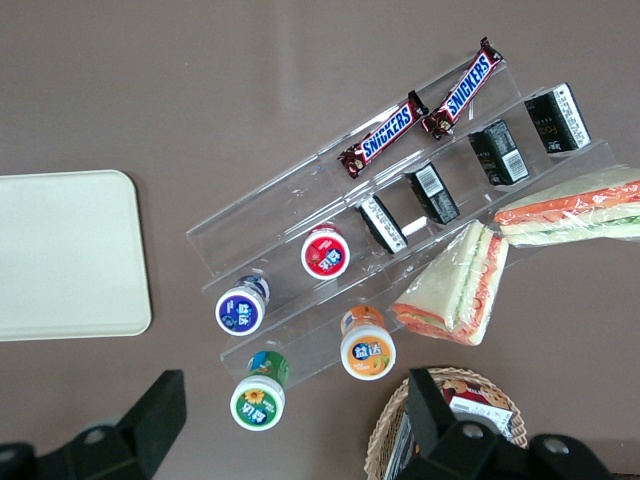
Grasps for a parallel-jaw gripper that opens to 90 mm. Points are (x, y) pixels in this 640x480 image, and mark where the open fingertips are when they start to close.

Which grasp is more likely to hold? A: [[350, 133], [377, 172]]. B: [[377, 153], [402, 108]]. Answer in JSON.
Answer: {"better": "A", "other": "too_narrow"}

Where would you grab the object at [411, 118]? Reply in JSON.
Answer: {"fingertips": [[369, 123], [393, 151]]}

